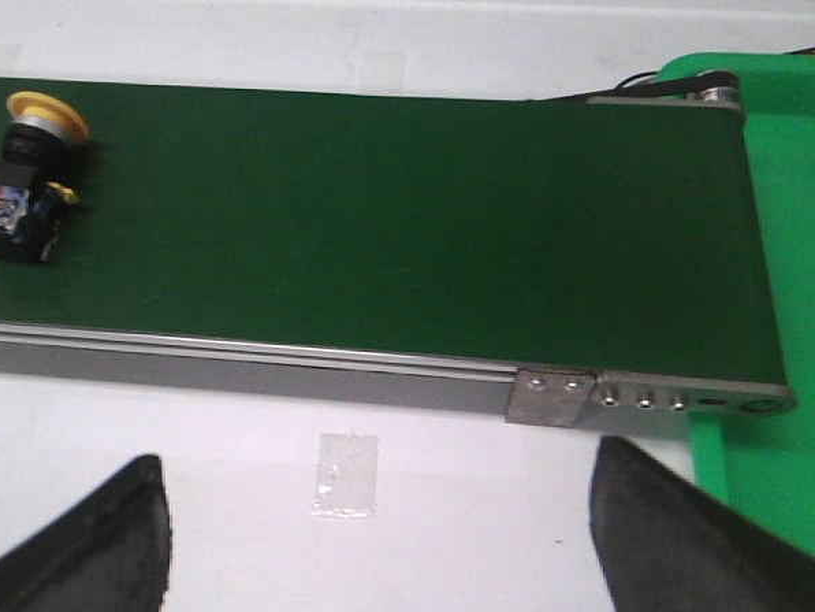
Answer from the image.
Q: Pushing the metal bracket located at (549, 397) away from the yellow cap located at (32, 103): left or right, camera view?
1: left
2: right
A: 2: right
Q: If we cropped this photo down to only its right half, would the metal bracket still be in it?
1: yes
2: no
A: 1: yes
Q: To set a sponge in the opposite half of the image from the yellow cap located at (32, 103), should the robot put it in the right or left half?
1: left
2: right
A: 2: right
